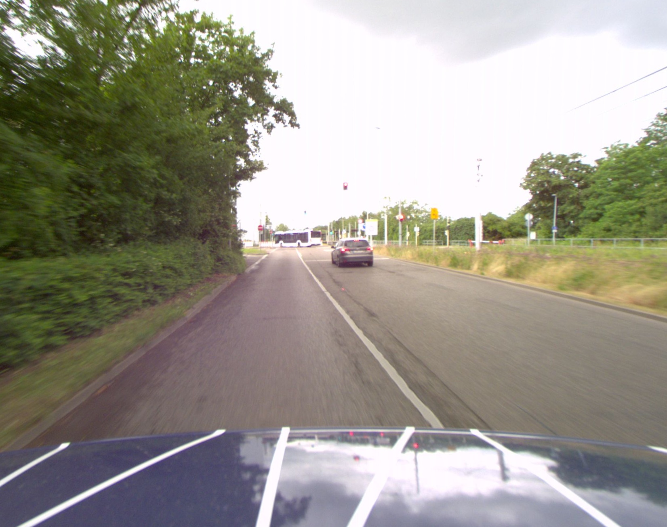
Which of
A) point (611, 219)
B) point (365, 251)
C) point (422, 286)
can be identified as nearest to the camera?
point (422, 286)

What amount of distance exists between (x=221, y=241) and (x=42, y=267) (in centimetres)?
1127

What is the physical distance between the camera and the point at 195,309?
321 inches

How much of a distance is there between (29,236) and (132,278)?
2.21 metres

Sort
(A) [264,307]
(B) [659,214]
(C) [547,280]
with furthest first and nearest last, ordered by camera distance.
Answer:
(B) [659,214] > (C) [547,280] > (A) [264,307]

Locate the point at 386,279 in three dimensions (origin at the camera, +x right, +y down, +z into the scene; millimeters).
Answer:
(1833, 588, 14242)

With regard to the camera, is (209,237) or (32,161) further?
(209,237)

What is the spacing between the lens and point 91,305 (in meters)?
4.99

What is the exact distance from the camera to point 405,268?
18722mm

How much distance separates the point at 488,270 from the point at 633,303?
655cm

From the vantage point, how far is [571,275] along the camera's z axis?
1001 centimetres

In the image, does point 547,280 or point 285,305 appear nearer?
point 285,305

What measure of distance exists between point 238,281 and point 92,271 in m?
9.02

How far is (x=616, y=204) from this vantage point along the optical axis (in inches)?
1471

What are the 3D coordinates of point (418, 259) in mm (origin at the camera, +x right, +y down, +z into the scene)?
(4773, -267, 22575)

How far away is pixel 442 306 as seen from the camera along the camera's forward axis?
8.85m

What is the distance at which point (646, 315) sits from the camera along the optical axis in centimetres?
757

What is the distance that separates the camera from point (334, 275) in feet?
52.8

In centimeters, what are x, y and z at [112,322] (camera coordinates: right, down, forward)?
(-368, 98, 568)

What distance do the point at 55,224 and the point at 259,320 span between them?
405 centimetres

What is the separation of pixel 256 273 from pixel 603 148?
4449cm

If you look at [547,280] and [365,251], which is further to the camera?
[365,251]

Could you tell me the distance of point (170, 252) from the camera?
9560 mm
